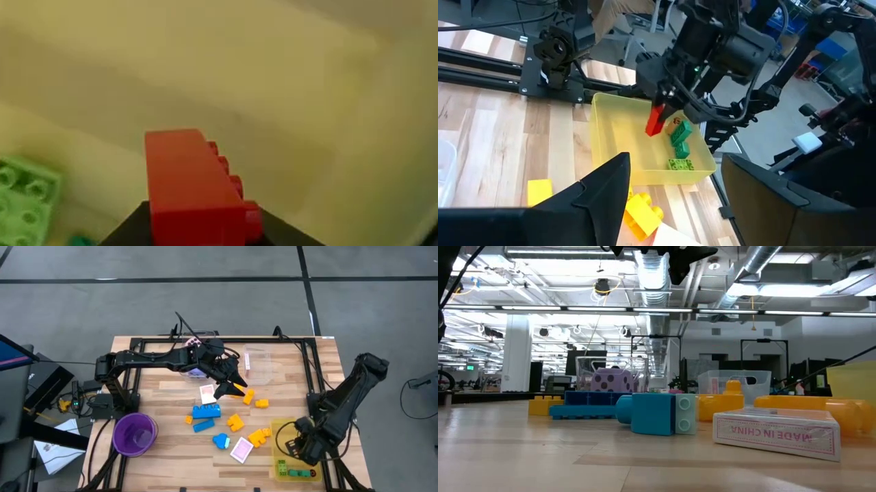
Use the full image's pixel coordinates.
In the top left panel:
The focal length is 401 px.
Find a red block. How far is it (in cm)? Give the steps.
Location: (198, 224)
Edges: (152, 235), (259, 228)
Span in the image = √((259 - 152)² + (235 - 228)²) = 107 px
Real span ≈ 2.3 cm
Depth = focal length · real span / span in the image = 401 · 2.3 / 107 = 8.6 cm
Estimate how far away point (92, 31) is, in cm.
17.9
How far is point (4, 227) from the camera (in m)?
0.20
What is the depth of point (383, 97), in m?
0.18
